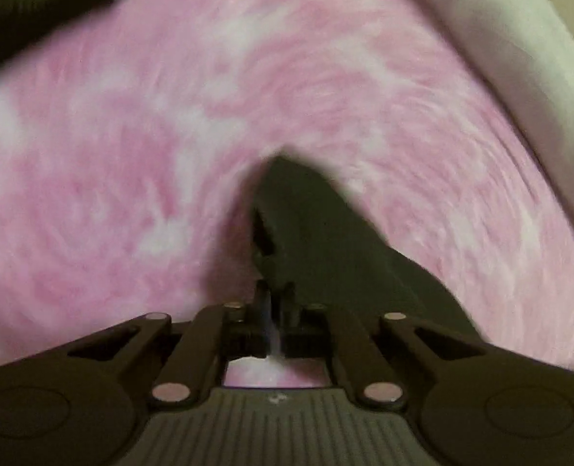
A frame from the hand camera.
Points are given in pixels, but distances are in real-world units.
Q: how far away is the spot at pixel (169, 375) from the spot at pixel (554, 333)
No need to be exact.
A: 19 inches.
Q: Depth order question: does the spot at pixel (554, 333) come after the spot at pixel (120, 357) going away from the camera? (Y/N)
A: Y.
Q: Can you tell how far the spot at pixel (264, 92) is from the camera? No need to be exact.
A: 10 inches.
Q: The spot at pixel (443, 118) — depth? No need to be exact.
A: 14 inches.
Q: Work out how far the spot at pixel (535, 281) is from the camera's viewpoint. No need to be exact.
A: 14 inches.
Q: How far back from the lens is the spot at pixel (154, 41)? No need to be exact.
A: 8 inches.
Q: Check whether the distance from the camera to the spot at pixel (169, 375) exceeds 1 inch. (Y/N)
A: Y.
